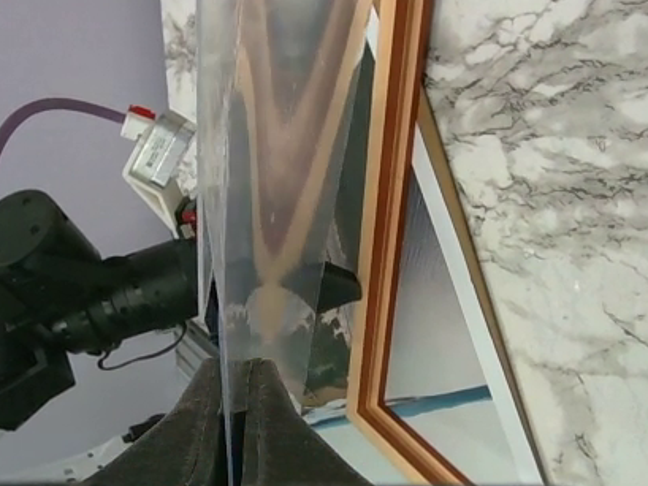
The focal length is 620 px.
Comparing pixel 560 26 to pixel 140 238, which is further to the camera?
pixel 140 238

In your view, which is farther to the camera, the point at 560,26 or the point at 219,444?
the point at 560,26

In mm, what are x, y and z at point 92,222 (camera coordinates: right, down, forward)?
(-315, -28, 824)

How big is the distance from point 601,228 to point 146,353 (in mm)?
743

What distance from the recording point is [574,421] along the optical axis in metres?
0.327

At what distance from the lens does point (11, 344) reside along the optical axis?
0.390 meters

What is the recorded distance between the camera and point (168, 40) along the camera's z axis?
75.9 centimetres

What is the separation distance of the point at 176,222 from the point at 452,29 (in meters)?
0.202

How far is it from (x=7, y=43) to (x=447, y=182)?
2.022 ft

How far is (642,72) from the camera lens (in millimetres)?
276

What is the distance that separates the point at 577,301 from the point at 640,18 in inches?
5.08

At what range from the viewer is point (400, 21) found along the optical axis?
0.367 meters

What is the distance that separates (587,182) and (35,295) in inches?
12.33

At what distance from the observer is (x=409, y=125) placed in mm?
389

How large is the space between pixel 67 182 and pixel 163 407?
0.374 meters

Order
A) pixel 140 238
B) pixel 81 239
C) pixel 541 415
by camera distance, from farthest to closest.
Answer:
pixel 140 238
pixel 81 239
pixel 541 415

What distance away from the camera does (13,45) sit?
74.0cm

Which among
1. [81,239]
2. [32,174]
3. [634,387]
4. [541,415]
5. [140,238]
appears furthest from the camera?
[140,238]

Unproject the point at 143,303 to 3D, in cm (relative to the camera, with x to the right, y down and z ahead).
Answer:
(-11.9, 4.0, 40.1)

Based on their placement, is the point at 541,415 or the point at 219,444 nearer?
the point at 219,444

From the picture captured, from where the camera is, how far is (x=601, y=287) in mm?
304

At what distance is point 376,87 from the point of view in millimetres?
386

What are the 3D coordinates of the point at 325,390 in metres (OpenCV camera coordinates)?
(0.001, 0.129, 0.541)
